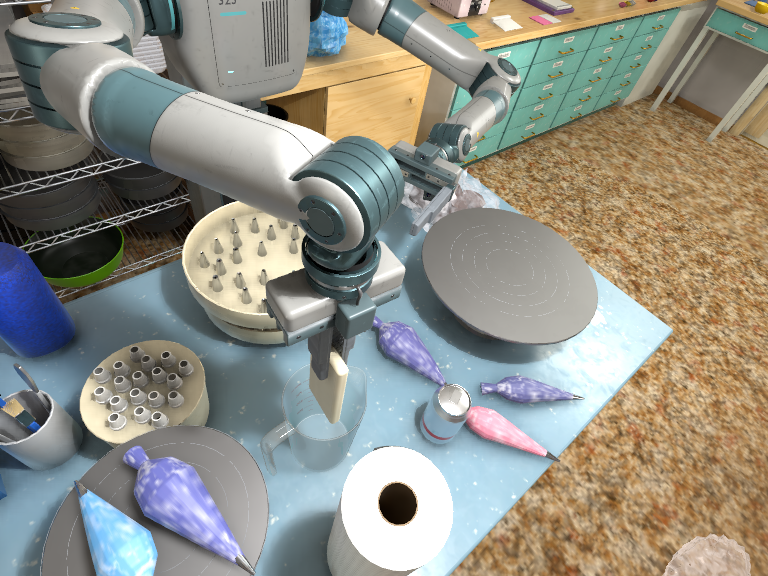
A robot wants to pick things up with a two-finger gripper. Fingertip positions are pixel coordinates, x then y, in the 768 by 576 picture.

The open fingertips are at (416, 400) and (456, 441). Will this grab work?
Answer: No

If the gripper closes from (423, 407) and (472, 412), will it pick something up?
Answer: Yes

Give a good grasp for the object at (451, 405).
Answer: [[426, 394], [471, 425]]

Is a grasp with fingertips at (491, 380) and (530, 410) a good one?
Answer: Yes

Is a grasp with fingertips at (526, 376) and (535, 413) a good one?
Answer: Yes

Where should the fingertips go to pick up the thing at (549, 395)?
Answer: [[535, 377], [542, 415]]

